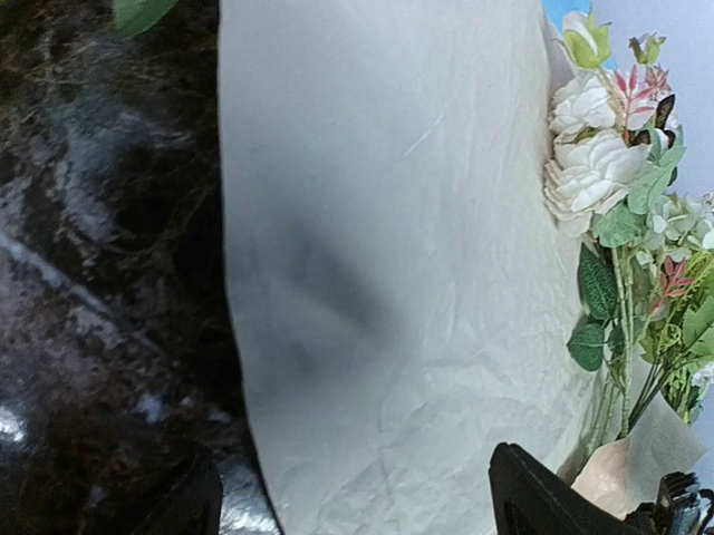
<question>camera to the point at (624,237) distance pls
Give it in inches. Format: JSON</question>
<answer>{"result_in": 7.4}</answer>
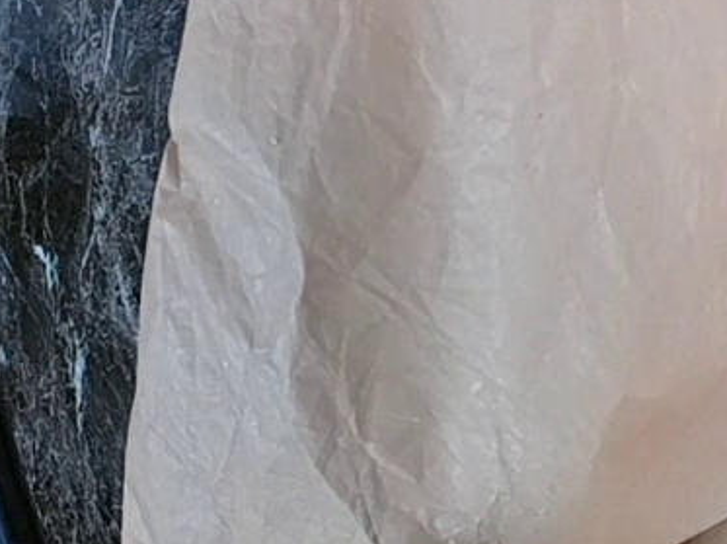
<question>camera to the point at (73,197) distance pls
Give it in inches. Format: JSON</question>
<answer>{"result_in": 8.0}</answer>
